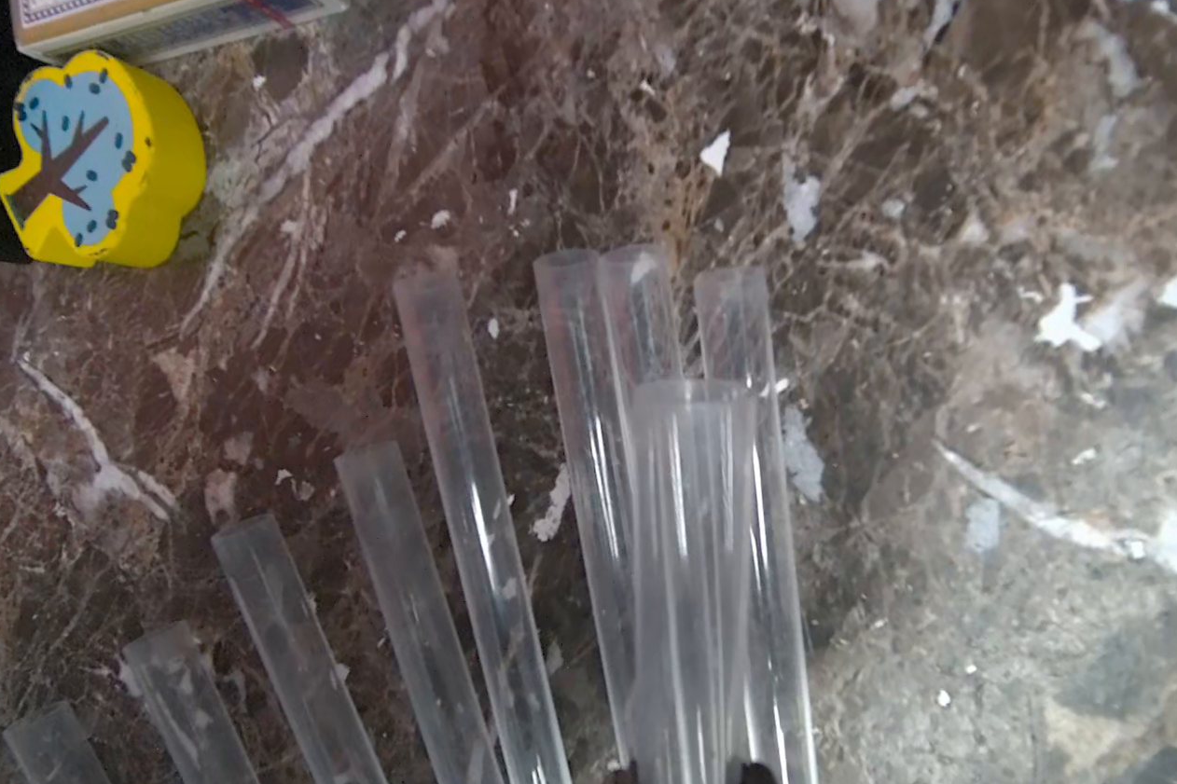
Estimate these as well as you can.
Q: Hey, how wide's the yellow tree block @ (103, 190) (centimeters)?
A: 4.9 cm
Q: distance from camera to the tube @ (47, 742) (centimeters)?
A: 20.2 cm
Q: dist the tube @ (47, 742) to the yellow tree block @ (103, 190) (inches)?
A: 6.5 in
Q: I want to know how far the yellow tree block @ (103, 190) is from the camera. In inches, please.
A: 6.4 in
